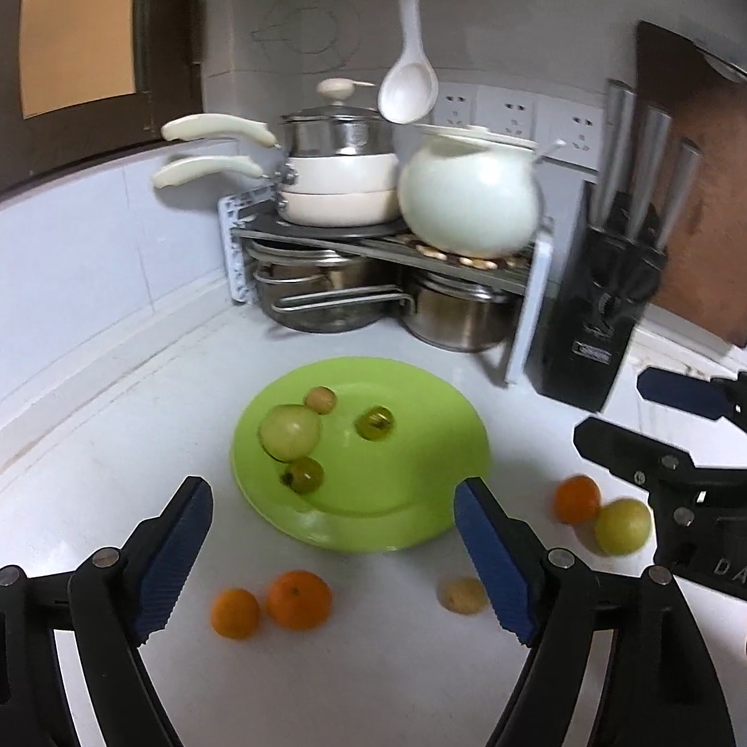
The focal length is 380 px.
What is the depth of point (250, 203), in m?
0.471
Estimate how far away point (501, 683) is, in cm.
16.6
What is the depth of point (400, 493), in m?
0.287
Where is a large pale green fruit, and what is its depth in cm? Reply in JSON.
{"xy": [290, 432], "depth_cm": 29.3}
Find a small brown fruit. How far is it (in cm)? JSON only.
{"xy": [321, 398], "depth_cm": 35.0}
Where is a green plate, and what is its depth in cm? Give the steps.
Pixel: (398, 456)
Edges: (229, 454), (490, 454)
Size in pixels = 490 - 229 = 261 px
True size ≈ 21.8 cm
Depth = focal length * true size / size in pixels = 380 * 21.8 / 261 = 31.7 cm
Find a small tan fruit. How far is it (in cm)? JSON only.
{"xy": [461, 595], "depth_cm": 20.4}
